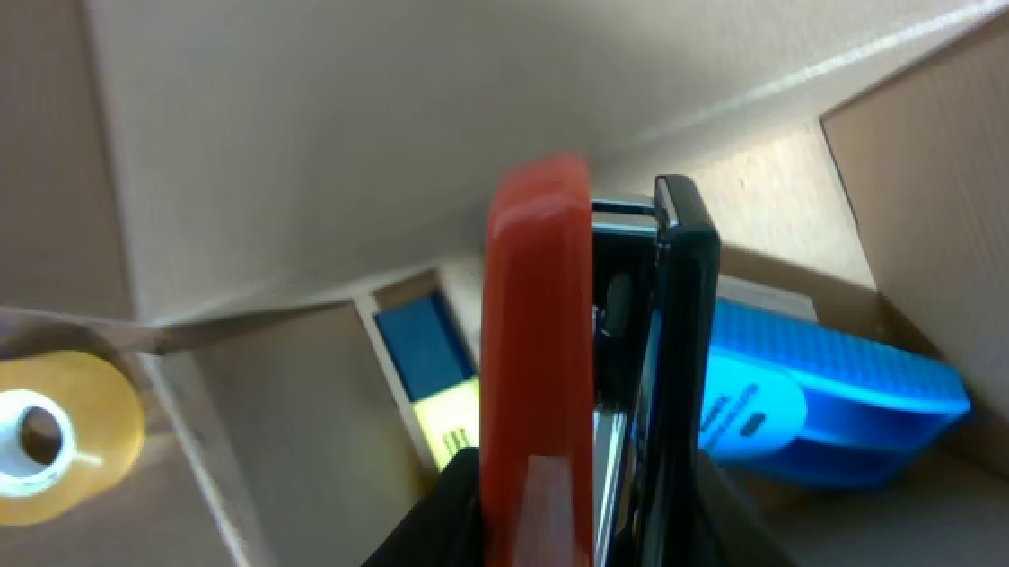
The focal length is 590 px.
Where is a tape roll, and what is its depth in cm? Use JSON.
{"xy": [69, 402], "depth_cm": 19.0}
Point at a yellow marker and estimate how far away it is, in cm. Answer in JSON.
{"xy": [444, 409], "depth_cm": 19.2}
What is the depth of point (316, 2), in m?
0.12
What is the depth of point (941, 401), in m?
0.17
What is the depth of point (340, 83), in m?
0.12
